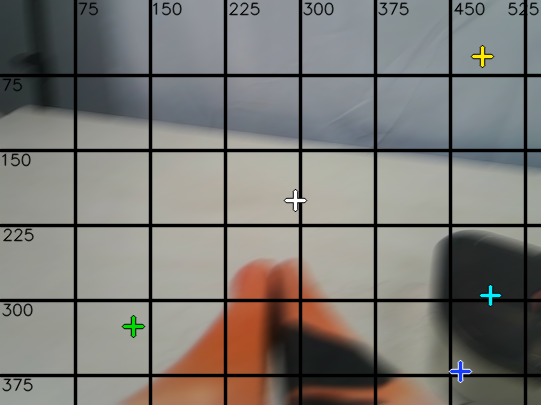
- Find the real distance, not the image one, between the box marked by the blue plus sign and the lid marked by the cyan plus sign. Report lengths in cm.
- approx. 12 centimeters
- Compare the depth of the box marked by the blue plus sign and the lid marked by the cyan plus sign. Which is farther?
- the lid
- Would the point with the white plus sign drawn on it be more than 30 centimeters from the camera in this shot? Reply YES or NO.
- YES
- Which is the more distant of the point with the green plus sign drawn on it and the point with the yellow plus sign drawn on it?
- the point with the yellow plus sign drawn on it
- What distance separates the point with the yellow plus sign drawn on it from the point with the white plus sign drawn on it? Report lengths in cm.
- approx. 40 centimeters
